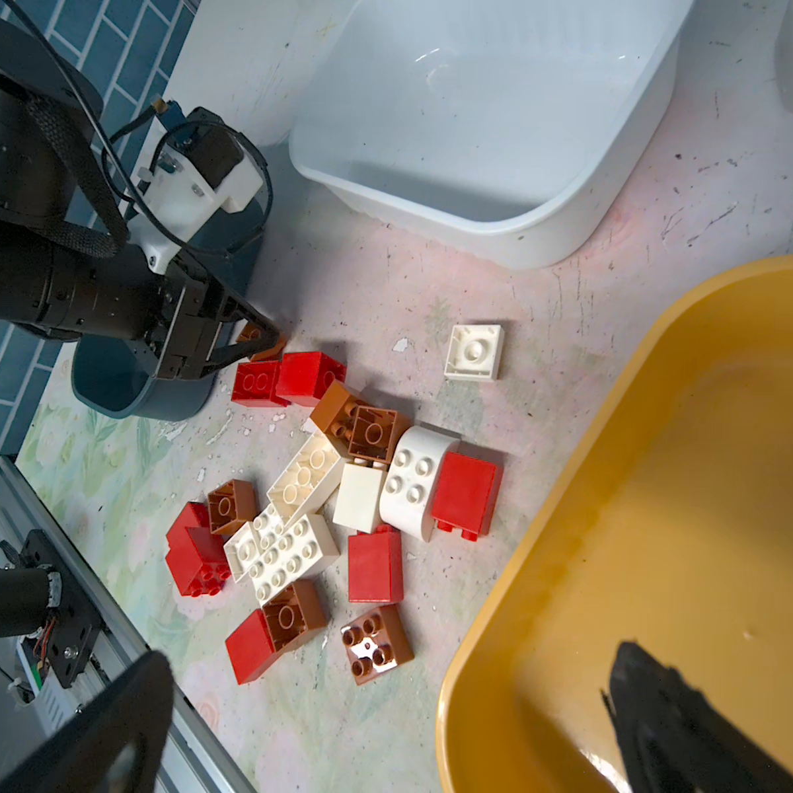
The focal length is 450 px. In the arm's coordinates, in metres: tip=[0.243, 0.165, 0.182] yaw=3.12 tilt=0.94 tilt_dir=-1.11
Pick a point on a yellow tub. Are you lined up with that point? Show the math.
Yellow tub: at (770, 524)
Spot straight below the gripper: (551, 616)
Gap right in the picture: about 0.096 m
Gap up in the picture: about 0.037 m
Picture right, in the arm's axes = (cos(yaw), sin(yaw)) = (cos(3.12), sin(3.12)) = (-1.000, 0.022)
Picture up, in the arm's axes = (-sin(yaw), cos(yaw)) = (-0.022, -1.000)
Move = gap right * picture right + gap up * picture up = 0.096 * (-1.000, 0.022) + 0.037 * (-0.022, -1.000) = (-0.097, -0.035) m
New position = tip + move = (0.243, 0.165) + (-0.097, -0.035) = (0.146, 0.130) m
Length of the move = sqrt((-0.097)^2 + (-0.035)^2) = 0.103 m
Lined up (within 0.02 m)? 0.103 >= 0.02, so no
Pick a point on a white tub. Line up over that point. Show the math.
White tub: at (480, 113)
Spot straight below the gripper: (551, 616)
Gap right in the picture: about -0.009 m
Gap up in the picture: about 0.319 m
Picture right, in the arm's axes = (cos(yaw), sin(yaw)) = (cos(3.12), sin(3.12)) = (-1.000, 0.022)
Picture up, in the arm's axes = (-sin(yaw), cos(yaw)) = (-0.022, -1.000)
Move = gap right * picture right + gap up * picture up = -0.009 * (-1.000, 0.022) + 0.319 * (-0.022, -1.000) = (0.002, -0.319) m
New position = tip + move = (0.243, 0.165) + (0.002, -0.319) = (0.245, -0.154) m
Length of the move = sqrt(0.002^2 + (-0.319)^2) = 0.319 m
Lined up before the move (within 0.02 m)? 0.319 >= 0.02, so no
